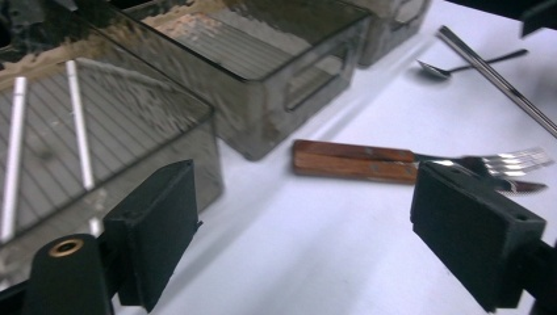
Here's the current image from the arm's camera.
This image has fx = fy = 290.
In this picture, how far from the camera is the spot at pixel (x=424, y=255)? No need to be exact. From where the picture was taken, the spot at pixel (x=424, y=255) is about 0.19 metres away.
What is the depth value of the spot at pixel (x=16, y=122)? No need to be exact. The image puts the spot at pixel (x=16, y=122) at a depth of 0.24 metres.
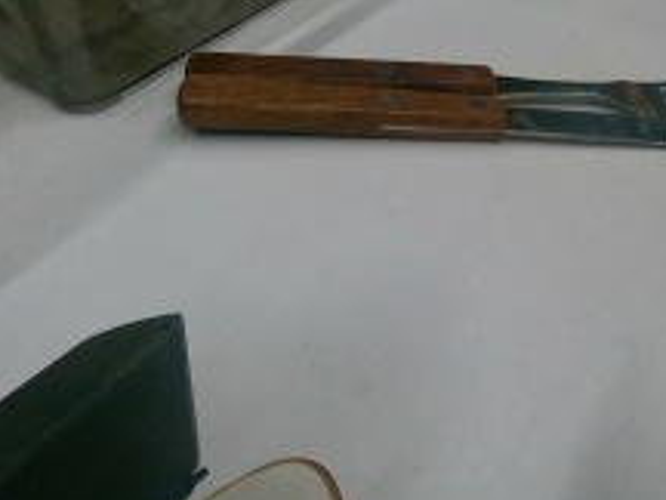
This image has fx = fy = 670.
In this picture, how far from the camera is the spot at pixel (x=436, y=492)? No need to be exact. From where the picture was taken, the spot at pixel (x=436, y=492) is about 0.14 metres away.
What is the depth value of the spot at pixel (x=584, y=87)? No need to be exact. The image puts the spot at pixel (x=584, y=87) at a depth of 0.23 metres.
